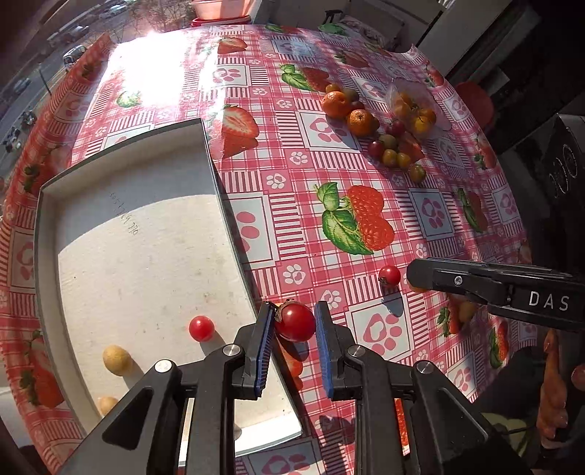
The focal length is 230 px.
Operator: Which is at less depth: pixel 156,150 or the red cherry tomato at 295,322?
Robot: the red cherry tomato at 295,322
Operator: In this picture, how far from the camera is the grey tray at 164,243?
Robot: 16.9cm
Operator: In the actual world, the table at 278,110 is how far from pixel 402,343?
Robot: 30.2cm
Operator: Compute the depth of the table at 278,110 in camera coordinates.
Robot: 23.9cm
Operator: Of pixel 173,145 and pixel 213,111, which one is farther from the camera?
Robot: pixel 213,111
Operator: Compute the depth of pixel 317,155 in camera coordinates.
Robot: 23.2cm
Operator: Tell me the distance from the viewpoint to pixel 463,396.
Robot: 4.5cm
Operator: how much further is pixel 402,343 than pixel 364,378 from the cam
Robot: 13.8cm
